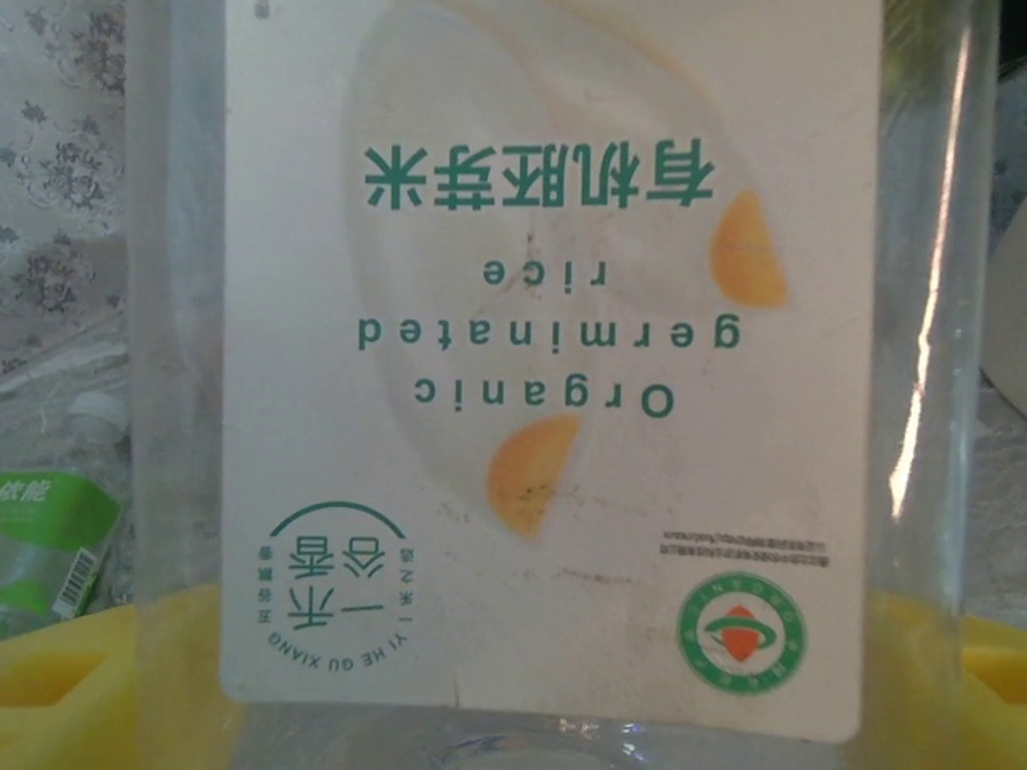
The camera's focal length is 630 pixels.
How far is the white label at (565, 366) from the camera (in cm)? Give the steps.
Actual span ~ 5.9 cm
Edges: (226, 363), (869, 370)
Span in pixels = sqrt((869 - 226)**2 + (370 - 363)**2) = 643 px
Depth = focal length * actual span / span in pixels = 630 * 5.9 / 643 = 5.8 cm
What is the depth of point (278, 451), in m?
0.06
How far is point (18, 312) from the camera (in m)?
0.46
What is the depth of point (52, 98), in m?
0.41
